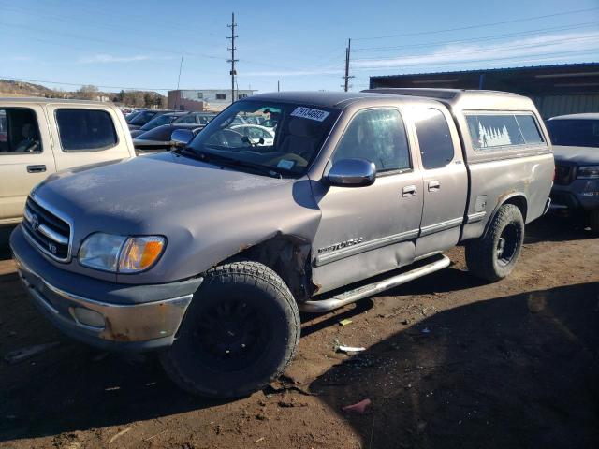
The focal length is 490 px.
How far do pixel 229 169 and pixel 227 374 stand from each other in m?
1.41

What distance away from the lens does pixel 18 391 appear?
3.07 meters

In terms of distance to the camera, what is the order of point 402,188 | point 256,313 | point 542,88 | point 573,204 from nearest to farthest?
point 256,313 → point 402,188 → point 573,204 → point 542,88

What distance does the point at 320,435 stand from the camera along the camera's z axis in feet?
9.16

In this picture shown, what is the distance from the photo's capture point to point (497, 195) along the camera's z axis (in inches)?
197

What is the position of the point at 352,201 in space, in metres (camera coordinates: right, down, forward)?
(0.38, -0.16, 3.53)

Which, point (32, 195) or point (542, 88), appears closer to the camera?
point (32, 195)

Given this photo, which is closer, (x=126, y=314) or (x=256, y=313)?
(x=126, y=314)

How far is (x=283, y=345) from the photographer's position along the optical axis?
3119 millimetres

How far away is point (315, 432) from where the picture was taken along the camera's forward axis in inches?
111

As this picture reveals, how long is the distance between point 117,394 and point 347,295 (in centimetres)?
172

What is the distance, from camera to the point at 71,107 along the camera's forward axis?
5.73 meters

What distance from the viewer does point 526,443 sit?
2.77 m

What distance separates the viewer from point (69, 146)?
5656 mm

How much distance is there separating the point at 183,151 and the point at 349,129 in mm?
1433

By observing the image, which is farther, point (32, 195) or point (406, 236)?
point (406, 236)

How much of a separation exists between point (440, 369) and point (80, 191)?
2736 millimetres

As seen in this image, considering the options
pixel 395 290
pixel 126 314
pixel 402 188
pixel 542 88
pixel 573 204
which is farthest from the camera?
pixel 542 88

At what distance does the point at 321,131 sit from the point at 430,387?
1.95 metres

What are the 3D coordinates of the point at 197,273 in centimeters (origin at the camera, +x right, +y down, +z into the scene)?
(-57, 28, 275)

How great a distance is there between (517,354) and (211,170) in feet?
8.95

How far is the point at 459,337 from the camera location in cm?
408

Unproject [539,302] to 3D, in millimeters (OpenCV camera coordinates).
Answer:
(2385, 776, 4875)
